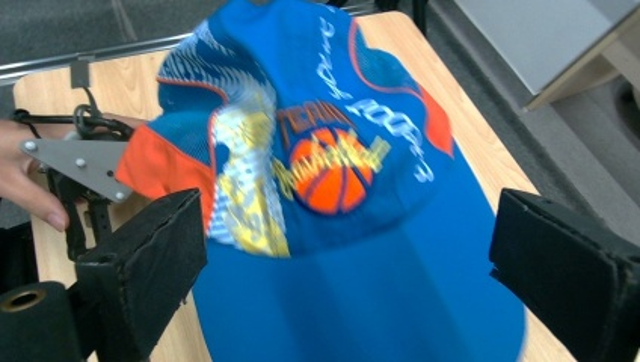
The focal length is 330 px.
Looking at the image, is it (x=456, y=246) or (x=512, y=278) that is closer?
(x=512, y=278)

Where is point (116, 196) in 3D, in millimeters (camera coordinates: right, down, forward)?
(-155, 12, 249)

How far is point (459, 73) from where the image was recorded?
1453 mm

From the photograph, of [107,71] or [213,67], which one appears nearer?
[213,67]

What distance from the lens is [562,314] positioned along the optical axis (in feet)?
0.232

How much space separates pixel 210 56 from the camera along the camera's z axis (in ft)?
0.500

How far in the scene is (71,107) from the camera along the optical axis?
40.3 cm

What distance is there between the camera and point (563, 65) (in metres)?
1.220

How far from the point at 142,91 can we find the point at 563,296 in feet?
1.576

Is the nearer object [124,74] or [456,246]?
[456,246]

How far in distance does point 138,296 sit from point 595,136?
1.852m

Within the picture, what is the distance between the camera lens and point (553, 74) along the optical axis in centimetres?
126.2

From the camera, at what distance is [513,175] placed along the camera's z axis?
1.555 ft

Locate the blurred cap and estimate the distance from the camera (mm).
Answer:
(340, 172), 124 mm

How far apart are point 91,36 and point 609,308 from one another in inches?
61.46

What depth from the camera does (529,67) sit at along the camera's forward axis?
1329 mm

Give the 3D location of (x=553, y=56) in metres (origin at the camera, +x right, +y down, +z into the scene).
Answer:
(0.888, -0.472, 1.236)

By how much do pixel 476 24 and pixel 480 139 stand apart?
1.230 metres
